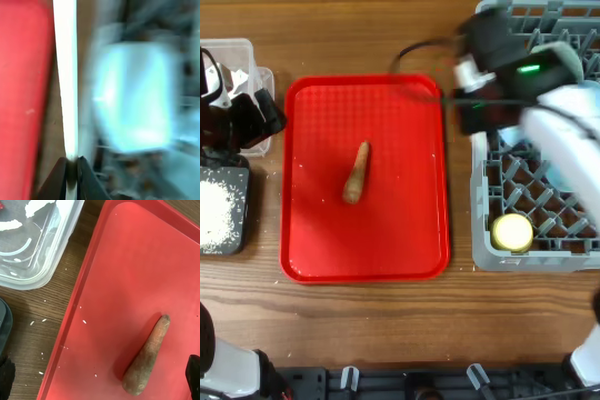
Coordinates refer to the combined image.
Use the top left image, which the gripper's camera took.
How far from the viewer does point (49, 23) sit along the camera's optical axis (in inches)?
9.64

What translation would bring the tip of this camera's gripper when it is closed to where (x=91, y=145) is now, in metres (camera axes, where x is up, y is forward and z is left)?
(-0.028, 0.158, -0.003)

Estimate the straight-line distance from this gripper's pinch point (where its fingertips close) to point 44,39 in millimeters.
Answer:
203

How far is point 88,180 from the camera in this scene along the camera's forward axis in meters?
0.067

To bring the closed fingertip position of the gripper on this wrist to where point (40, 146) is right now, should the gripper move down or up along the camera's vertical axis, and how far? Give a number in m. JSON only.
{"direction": "down", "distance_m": 0.033}

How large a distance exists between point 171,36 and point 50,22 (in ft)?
0.538

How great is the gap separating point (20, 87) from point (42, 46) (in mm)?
66

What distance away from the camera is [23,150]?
249 millimetres

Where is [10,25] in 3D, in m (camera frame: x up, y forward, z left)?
(0.105, 0.237, 0.125)

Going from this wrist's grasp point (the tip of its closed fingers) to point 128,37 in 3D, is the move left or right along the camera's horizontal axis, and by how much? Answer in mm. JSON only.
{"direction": "right", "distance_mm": 52}

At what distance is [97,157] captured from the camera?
9.96 inches

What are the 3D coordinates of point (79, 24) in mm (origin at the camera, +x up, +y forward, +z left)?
(107, 251, 30)

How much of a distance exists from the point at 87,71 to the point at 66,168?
0.621ft

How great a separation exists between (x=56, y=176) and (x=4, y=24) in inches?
9.65

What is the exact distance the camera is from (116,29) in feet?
0.816

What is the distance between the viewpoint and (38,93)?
247 mm

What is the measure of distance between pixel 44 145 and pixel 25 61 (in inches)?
4.90

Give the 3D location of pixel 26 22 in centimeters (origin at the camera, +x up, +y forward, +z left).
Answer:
(10.8, 24.0, 10.3)

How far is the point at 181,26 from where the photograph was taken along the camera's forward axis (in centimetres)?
25.3

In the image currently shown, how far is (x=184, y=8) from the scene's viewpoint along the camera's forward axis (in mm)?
253

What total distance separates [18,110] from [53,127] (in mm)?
56

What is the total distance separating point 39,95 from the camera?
0.248m
